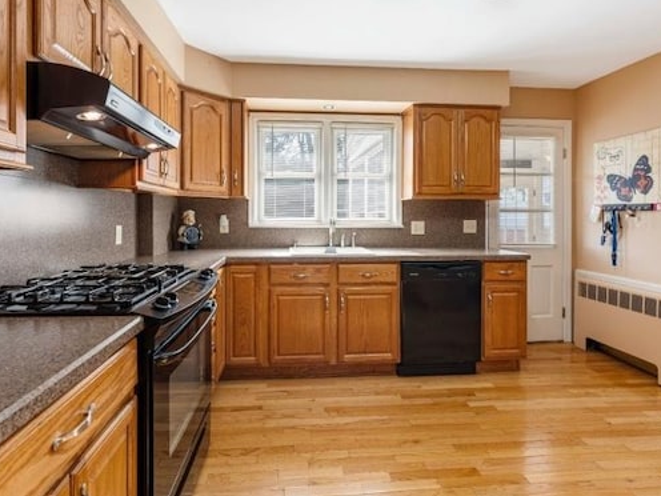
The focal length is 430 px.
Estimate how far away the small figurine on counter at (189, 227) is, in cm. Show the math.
Endpoints: (189, 209), (189, 249)
True size ≈ 32.6 cm
Size in pixels = 249 - 209 = 40 px
Depth = focal length * true size / size in pixels = 430 * 32.6 / 40 = 350.4 cm
